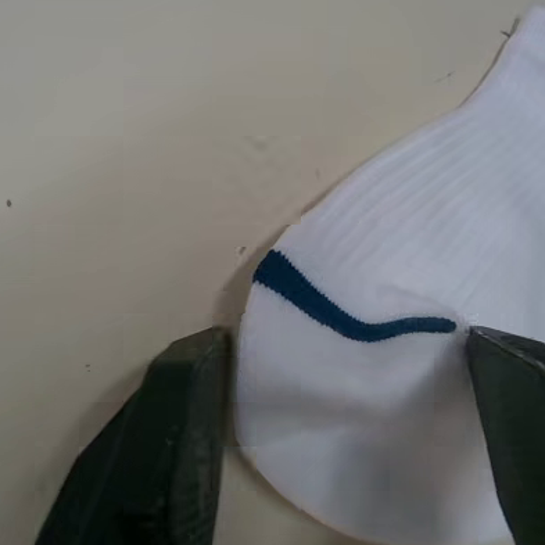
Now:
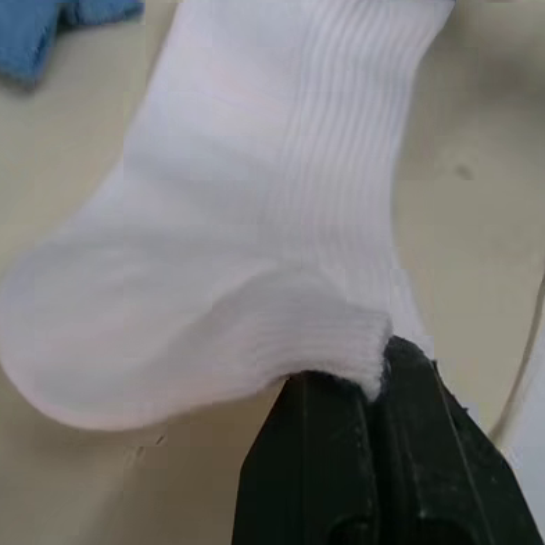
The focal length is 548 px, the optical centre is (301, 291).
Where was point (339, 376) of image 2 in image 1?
moved
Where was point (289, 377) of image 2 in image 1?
on the gripper
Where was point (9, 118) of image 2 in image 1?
out of view
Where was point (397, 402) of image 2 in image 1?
on the gripper
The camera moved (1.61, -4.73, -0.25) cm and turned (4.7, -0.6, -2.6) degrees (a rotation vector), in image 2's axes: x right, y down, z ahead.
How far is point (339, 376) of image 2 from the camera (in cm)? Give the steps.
Match in image 1: it moved, so can't triangulate
Depth by eye ≈ 7.1 cm
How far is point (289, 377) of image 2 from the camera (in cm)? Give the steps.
Match in image 1: it moves with the camera, so can't triangulate
Depth by eye ≈ 7.3 cm
